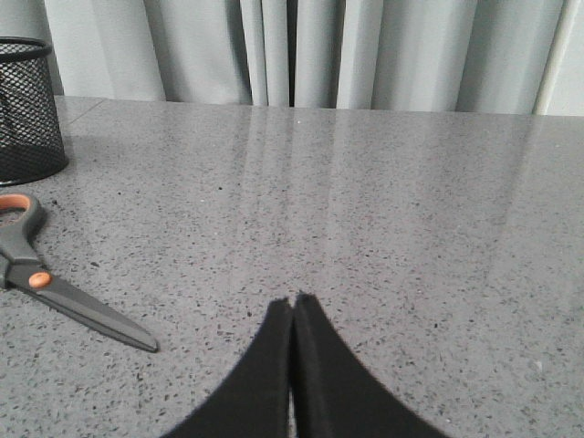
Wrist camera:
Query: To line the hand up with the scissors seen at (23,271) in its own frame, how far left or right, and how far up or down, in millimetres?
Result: Go 146 mm to the left and 46 mm down.
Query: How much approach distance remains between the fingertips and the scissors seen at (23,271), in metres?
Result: Looks like 0.120 m.
